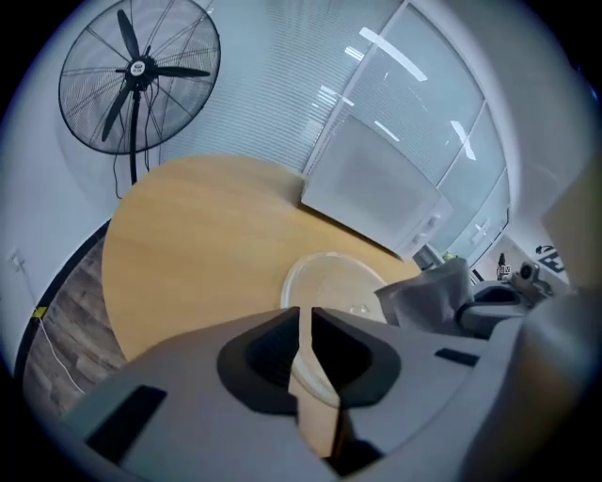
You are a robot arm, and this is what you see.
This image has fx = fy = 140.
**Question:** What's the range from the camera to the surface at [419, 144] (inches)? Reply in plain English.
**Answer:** Roughly 28.9 inches from the viewpoint.

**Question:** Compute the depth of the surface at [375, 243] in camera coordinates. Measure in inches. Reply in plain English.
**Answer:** It's 18.3 inches away.

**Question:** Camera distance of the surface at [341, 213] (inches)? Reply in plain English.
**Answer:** Around 15.0 inches.

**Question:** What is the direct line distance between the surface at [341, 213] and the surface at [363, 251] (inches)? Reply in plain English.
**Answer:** 4.8 inches or so.

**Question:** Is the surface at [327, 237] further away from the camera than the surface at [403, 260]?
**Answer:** No

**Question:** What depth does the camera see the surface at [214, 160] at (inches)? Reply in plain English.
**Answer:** Around 15.7 inches.

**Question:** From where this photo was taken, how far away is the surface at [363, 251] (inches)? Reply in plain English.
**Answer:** Somewhere near 14.8 inches.

